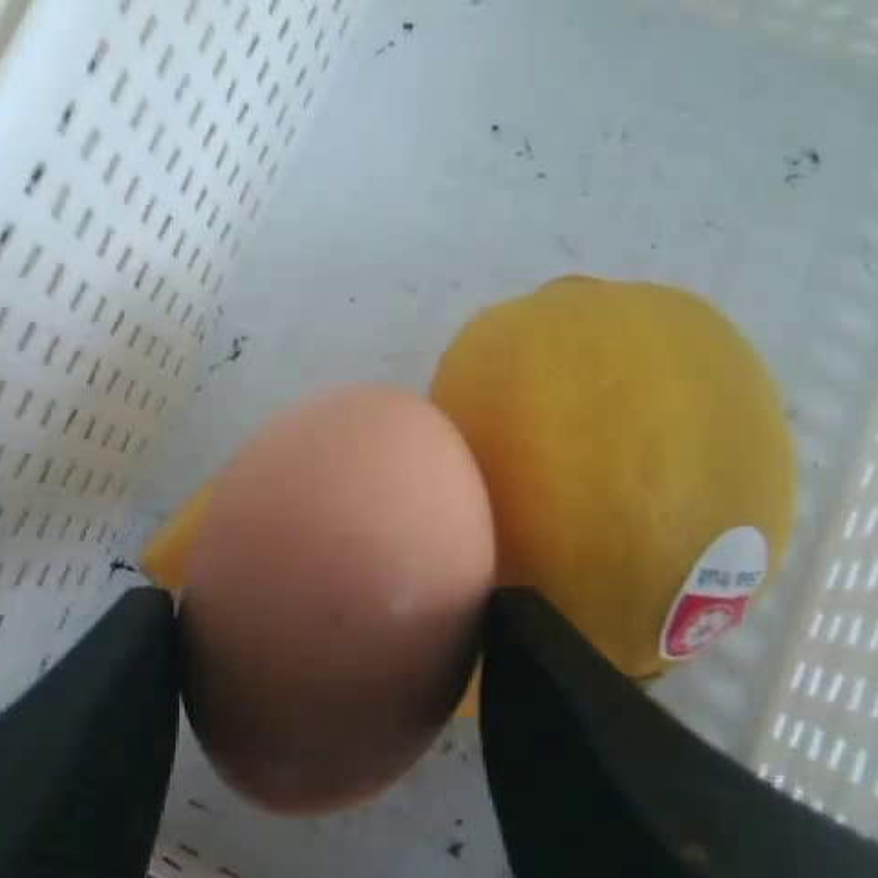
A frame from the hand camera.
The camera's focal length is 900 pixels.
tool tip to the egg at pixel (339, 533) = 23 millimeters
